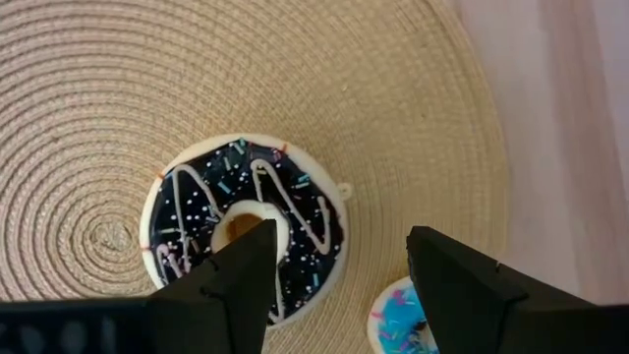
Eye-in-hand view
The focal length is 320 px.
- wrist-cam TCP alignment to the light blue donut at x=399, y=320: Right by 2.7 cm and down by 5.3 cm
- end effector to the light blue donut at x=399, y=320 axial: 1.7 cm
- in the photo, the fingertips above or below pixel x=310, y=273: Above
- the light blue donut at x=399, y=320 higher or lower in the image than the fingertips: Lower
